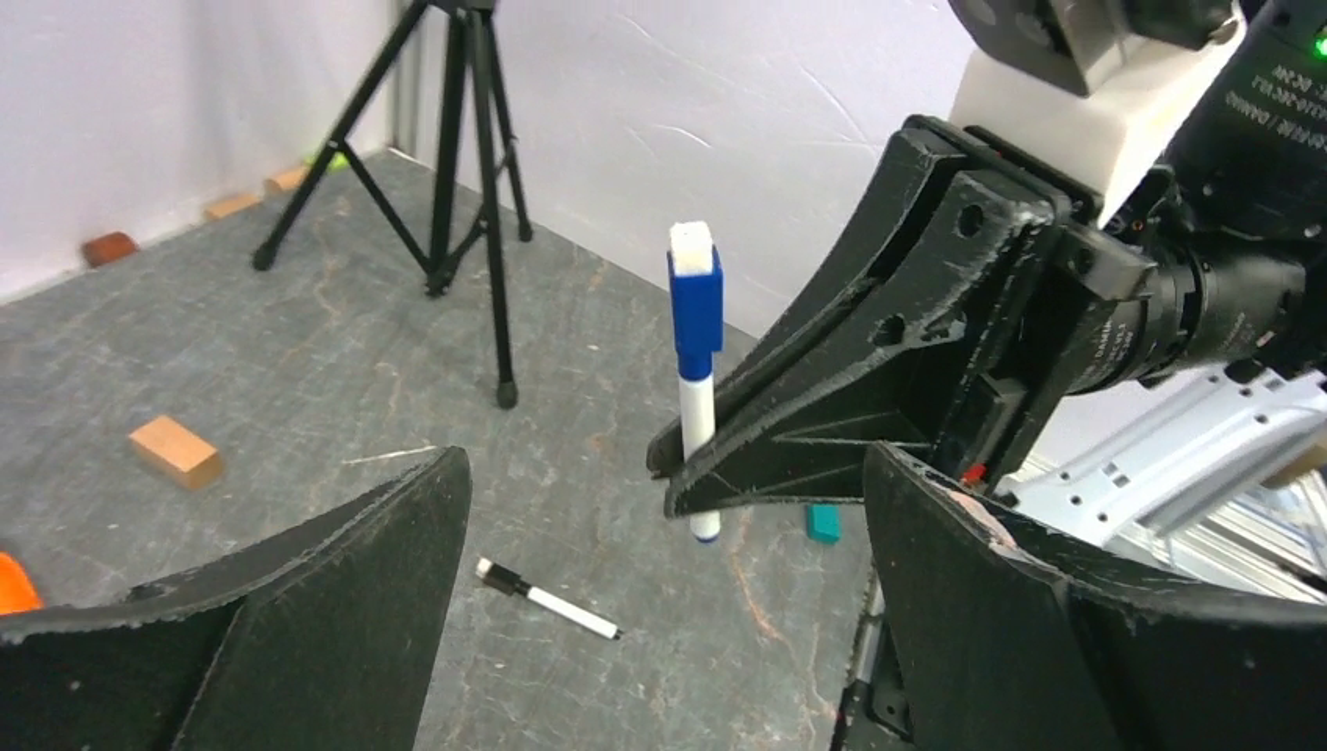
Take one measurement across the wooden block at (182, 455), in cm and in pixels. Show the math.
Real size ≈ 5.8 cm
Edges: (141, 427), (214, 478)
Size in pixels = √((214 − 141)² + (478 − 427)²) = 89 px
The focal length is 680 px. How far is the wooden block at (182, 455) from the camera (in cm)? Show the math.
Distance = focal length × real size ÷ size in pixels = 680 × 5.8 ÷ 89 = 44.3 cm
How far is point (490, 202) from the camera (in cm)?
52.3
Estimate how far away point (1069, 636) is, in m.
0.071
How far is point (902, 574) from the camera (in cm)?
12.2
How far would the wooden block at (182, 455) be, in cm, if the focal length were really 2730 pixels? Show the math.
Distance = focal length × real size ÷ size in pixels = 2730 × 5.8 ÷ 89 = 177.9 cm
